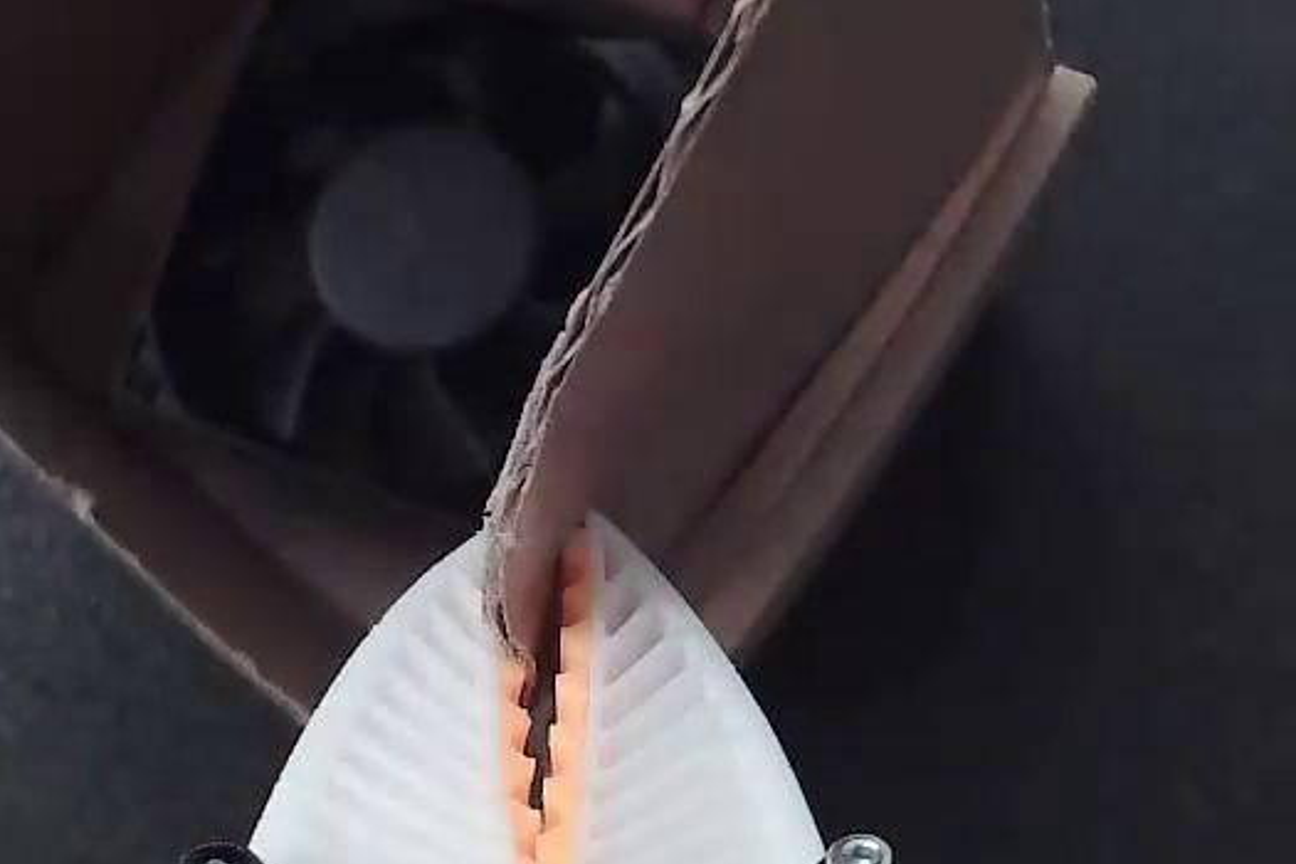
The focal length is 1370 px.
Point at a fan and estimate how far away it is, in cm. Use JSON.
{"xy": [420, 181], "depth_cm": 25.4}
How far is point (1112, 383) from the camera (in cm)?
24.0
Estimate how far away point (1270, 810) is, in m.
0.21
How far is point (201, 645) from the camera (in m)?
0.26
